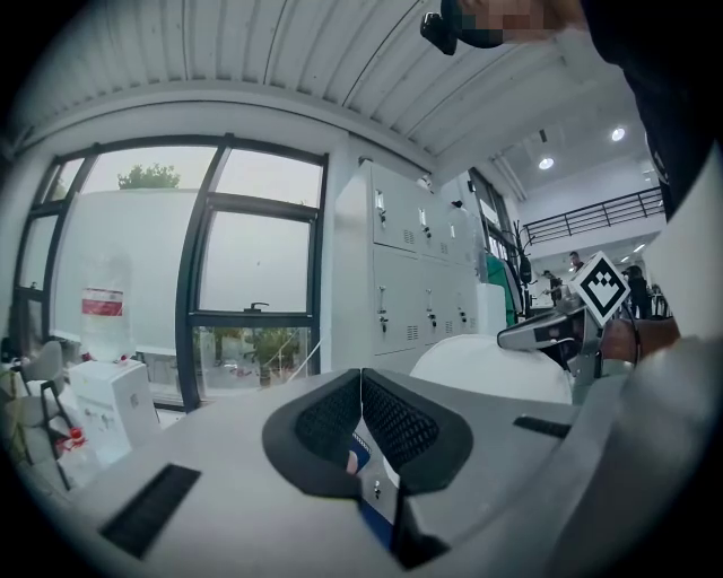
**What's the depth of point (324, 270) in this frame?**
49.3in

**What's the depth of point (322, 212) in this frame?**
54.5in

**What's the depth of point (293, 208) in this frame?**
50.5in

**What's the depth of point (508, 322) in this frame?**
61.0in

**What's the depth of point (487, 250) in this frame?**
119.3in

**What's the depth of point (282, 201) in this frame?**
49.3in

